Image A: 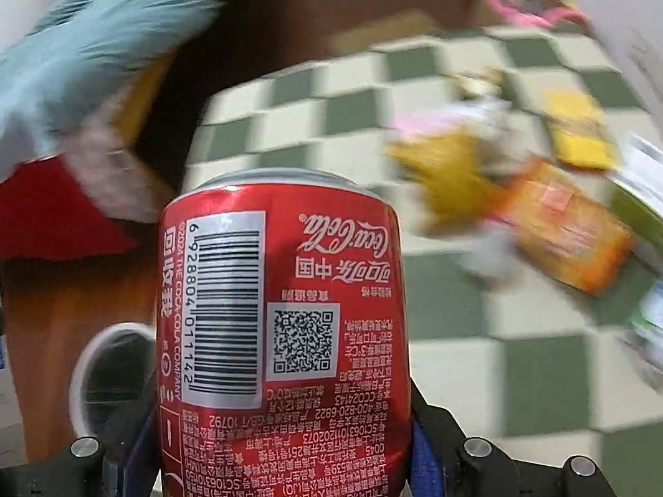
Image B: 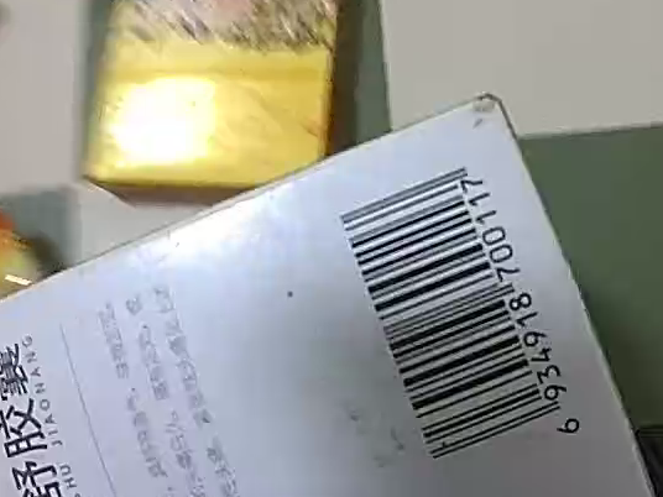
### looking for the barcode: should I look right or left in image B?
right

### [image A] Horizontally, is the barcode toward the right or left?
left

